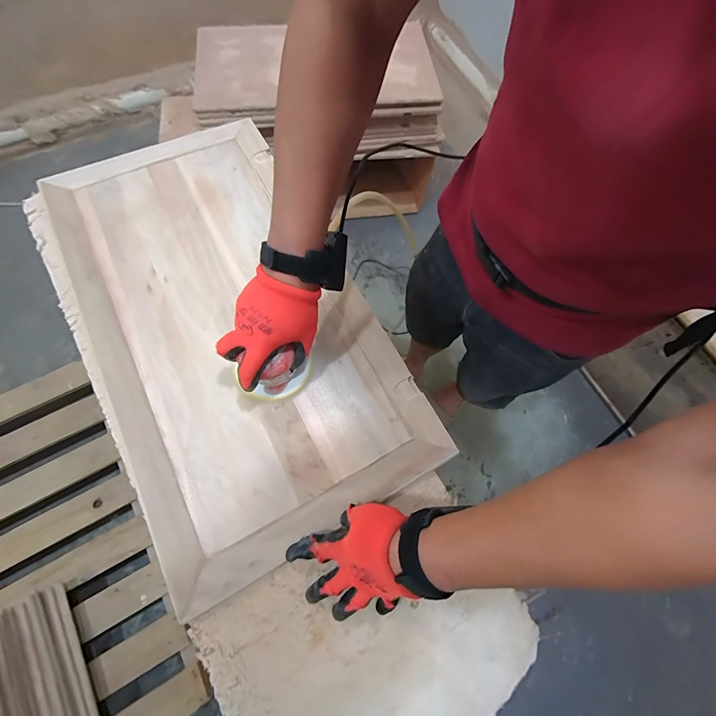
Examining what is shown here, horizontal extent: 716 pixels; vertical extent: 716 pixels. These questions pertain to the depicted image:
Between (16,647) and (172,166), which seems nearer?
(172,166)

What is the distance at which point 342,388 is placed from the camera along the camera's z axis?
0.489 meters

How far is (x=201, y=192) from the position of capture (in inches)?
23.29

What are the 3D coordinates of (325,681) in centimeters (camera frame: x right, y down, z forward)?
(-3.7, 37.4, 38.3)

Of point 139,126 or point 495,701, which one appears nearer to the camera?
point 495,701

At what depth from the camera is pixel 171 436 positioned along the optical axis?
451 mm

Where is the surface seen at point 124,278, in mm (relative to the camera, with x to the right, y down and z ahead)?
(-371, -127, 528)

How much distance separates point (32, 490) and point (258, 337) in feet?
3.814

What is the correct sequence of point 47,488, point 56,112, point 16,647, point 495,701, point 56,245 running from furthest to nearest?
point 56,112 > point 47,488 > point 16,647 > point 56,245 > point 495,701

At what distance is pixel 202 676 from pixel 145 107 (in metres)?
2.301

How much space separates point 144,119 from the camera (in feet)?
5.395

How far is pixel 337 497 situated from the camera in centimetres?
43.6

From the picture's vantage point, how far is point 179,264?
54.2 cm

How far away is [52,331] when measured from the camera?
51.04 inches

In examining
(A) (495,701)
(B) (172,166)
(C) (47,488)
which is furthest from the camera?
(C) (47,488)

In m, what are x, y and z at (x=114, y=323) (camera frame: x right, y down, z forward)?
(-0.369, -0.053, 0.503)

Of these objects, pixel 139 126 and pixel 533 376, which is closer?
pixel 533 376

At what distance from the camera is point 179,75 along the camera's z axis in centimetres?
159.1

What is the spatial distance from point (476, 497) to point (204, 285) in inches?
42.63

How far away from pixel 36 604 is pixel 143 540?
0.816ft

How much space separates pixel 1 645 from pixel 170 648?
1.198 feet

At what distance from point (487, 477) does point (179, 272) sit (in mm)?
1134

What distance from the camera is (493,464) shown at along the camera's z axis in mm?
1191
